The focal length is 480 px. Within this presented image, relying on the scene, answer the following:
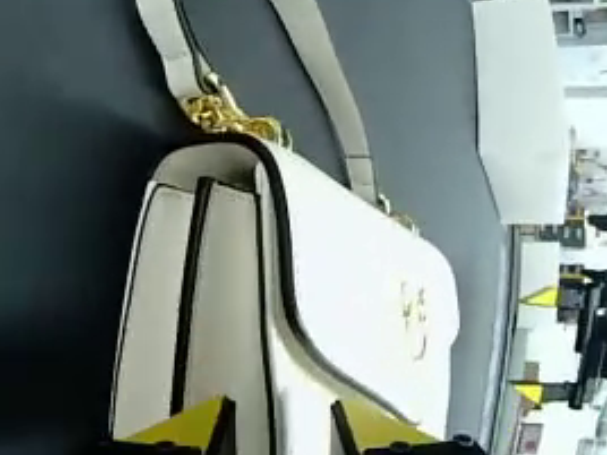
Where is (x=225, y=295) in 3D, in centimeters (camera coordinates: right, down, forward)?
(-2.0, 1.8, 12.2)

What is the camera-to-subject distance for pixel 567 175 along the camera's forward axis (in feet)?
2.189

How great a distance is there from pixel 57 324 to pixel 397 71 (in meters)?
0.331

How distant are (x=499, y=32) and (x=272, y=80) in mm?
694

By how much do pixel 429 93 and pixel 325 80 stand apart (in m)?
0.251

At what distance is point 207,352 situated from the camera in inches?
4.73

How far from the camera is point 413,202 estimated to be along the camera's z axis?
39.9cm

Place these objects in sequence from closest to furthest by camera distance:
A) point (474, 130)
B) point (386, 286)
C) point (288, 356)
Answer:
point (288, 356)
point (386, 286)
point (474, 130)

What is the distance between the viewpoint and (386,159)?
344 millimetres

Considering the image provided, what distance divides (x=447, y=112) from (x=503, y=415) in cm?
122.0

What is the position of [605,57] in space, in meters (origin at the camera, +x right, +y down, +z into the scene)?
(2.951, -1.646, 3.778)

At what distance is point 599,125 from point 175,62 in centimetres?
562.8

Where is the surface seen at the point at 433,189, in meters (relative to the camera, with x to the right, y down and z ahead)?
(0.130, -0.038, 0.466)

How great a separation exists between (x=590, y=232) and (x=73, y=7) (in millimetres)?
5039

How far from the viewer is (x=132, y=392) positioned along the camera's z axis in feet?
0.421

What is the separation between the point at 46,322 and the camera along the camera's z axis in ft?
0.384

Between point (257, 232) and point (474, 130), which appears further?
point (474, 130)

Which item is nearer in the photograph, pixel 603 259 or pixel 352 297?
pixel 352 297

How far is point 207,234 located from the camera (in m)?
0.126

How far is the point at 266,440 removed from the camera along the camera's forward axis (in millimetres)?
109

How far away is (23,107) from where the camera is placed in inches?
4.33

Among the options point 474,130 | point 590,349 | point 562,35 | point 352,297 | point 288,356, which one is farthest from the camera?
point 562,35
